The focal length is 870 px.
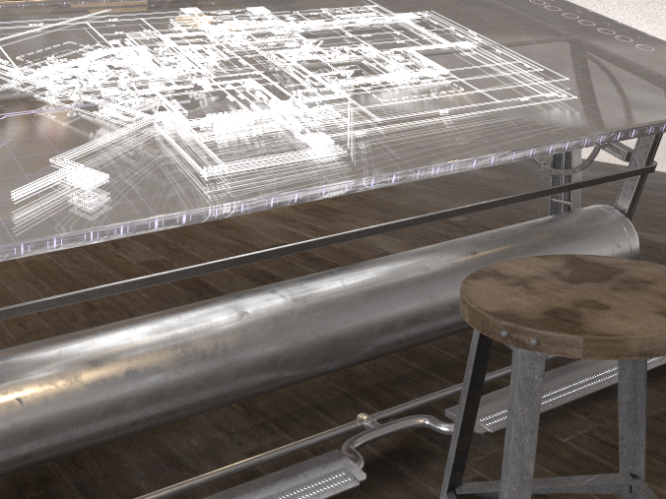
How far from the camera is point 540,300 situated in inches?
43.9

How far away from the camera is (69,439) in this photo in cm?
139

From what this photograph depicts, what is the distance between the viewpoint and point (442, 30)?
2055 mm

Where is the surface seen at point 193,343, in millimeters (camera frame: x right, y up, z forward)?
(-240, -163, 1499)

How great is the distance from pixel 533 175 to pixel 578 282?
3.12 meters

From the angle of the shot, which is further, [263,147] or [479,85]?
[479,85]

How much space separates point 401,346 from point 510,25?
2.94ft

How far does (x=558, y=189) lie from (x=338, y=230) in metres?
1.53

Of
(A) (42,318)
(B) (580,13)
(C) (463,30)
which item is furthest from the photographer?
(A) (42,318)

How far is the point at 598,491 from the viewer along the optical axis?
1.41m

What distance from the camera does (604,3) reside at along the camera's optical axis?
6073mm

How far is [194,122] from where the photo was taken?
4.68 ft

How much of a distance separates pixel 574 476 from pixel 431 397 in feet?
1.69

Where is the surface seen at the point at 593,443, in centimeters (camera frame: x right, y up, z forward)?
(52, -39, 181)

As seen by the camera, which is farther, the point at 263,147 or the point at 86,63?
the point at 86,63

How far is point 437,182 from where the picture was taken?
13.5ft

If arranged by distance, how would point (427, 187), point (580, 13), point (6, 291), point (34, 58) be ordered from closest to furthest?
point (34, 58) < point (580, 13) < point (6, 291) < point (427, 187)

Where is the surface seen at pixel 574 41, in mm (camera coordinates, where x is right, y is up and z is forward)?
(579, 500, 2120)

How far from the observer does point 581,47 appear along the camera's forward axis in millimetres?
2087

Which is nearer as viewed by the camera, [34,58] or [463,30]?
[34,58]

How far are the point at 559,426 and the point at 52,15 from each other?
4.47ft

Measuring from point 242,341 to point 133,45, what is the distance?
2.05 feet

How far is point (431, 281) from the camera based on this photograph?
5.86 feet
